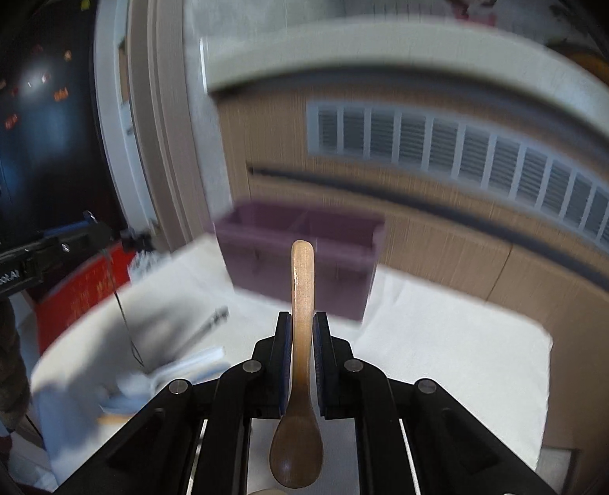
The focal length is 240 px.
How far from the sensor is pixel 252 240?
23.1 cm

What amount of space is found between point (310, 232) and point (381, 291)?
122 mm

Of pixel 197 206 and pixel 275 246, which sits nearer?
pixel 275 246

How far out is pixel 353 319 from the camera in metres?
0.254

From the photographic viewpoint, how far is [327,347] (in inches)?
3.66

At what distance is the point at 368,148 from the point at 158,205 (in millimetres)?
428

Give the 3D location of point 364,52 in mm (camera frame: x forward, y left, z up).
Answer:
(191, -64, 210)

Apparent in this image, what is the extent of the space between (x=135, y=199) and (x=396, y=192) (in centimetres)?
172.2

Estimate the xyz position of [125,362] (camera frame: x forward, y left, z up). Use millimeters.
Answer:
(205, 213, -135)

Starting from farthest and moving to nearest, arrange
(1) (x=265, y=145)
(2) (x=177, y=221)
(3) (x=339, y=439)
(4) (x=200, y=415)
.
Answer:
(2) (x=177, y=221), (1) (x=265, y=145), (3) (x=339, y=439), (4) (x=200, y=415)

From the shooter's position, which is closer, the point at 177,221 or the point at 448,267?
the point at 448,267

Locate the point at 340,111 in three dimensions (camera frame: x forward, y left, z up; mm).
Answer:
(269, -46, 172)

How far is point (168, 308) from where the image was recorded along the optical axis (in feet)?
0.932

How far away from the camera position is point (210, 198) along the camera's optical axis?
0.436 metres

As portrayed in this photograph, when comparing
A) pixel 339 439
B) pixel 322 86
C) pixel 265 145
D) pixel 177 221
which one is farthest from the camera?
pixel 177 221

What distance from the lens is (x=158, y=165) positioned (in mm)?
362

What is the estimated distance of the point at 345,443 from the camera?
0.500ft

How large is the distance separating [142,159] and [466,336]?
63.0 cm

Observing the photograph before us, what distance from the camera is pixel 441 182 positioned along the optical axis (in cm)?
23.9

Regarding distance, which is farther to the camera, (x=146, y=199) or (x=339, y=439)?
(x=146, y=199)

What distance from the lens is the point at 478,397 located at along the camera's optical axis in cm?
16.3

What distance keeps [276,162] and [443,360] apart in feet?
1.188

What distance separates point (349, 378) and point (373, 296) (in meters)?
0.238
